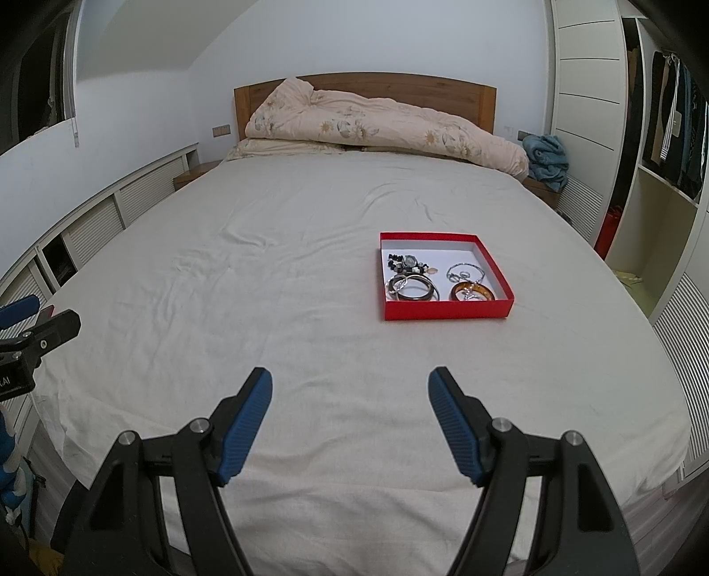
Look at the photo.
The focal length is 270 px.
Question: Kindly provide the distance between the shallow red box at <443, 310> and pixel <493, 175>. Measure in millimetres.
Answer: My estimate is 1110 millimetres.

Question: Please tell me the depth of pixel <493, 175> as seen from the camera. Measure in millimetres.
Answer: Pixel <493, 175> sits about 1104 millimetres away.

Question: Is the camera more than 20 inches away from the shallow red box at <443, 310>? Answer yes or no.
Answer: no

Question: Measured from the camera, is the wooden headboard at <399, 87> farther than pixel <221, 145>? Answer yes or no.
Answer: no

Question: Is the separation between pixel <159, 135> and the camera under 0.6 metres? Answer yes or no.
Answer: no

